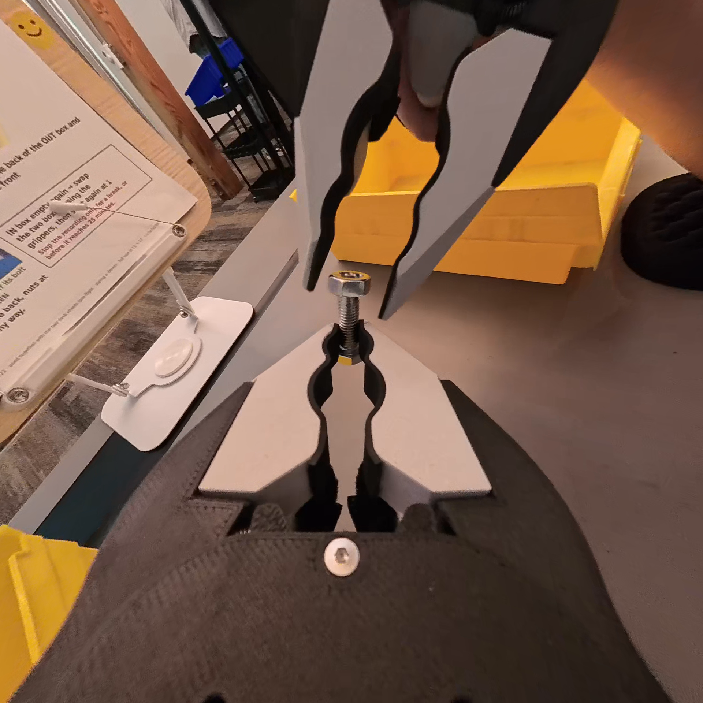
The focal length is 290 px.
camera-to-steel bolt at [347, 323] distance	133 mm
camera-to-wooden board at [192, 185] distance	323 mm
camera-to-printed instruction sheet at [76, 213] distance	261 mm
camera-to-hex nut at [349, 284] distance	120 mm
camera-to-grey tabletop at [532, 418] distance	215 mm
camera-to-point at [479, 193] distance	105 mm
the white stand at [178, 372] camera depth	390 mm
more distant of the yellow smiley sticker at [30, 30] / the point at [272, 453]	The yellow smiley sticker at [30, 30]
